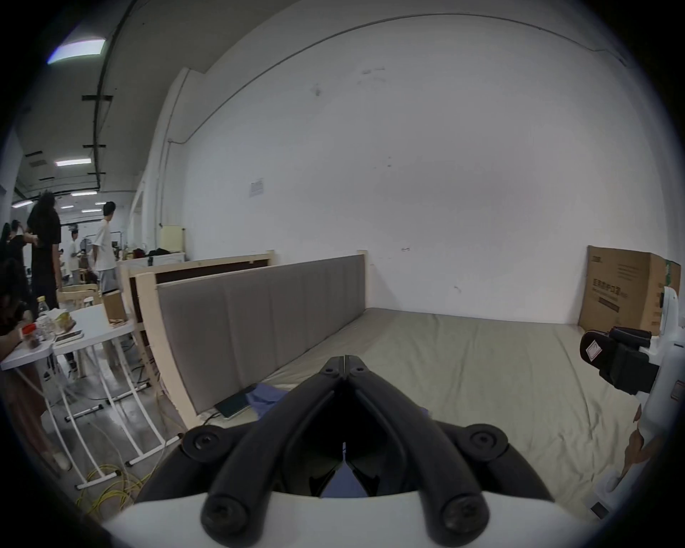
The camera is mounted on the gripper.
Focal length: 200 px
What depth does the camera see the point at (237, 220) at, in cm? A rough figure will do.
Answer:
196
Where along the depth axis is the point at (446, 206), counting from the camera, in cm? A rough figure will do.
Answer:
104
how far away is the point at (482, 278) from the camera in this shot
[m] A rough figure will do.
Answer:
0.99
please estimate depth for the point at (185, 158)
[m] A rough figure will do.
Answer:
2.79
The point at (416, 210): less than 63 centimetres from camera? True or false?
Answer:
false
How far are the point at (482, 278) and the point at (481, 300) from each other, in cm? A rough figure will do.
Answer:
13
